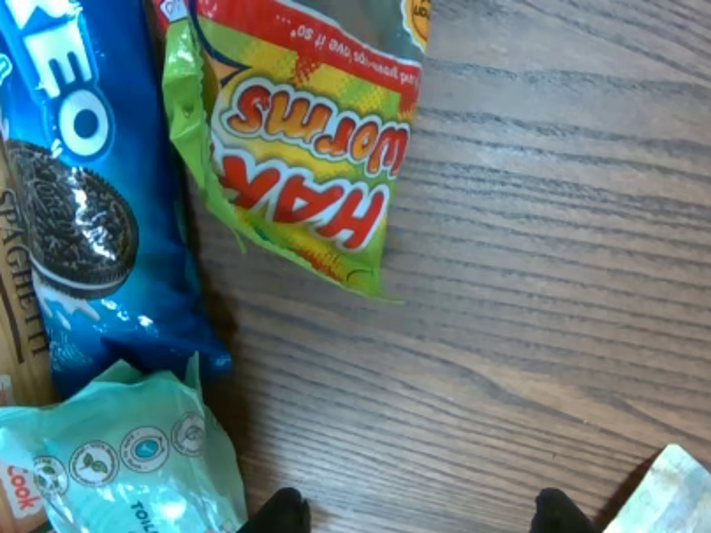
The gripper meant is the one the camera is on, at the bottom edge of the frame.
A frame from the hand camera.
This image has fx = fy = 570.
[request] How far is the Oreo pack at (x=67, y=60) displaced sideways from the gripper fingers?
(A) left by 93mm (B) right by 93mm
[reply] A
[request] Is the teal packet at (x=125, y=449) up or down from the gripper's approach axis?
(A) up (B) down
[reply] B
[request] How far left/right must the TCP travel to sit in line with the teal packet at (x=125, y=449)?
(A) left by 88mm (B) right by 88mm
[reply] A
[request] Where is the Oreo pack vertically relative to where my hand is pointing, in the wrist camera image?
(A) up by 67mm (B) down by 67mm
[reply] A
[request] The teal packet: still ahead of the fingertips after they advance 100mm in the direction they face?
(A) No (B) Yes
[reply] A
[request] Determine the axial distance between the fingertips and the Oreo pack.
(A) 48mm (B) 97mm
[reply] B
